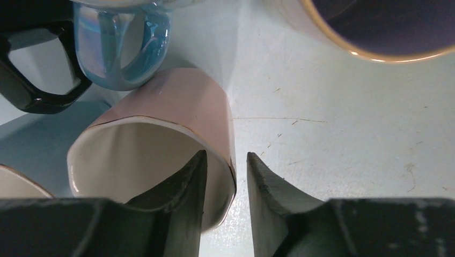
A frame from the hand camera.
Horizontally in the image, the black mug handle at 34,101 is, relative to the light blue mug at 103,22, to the left.
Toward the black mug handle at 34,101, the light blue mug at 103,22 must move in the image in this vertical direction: down.
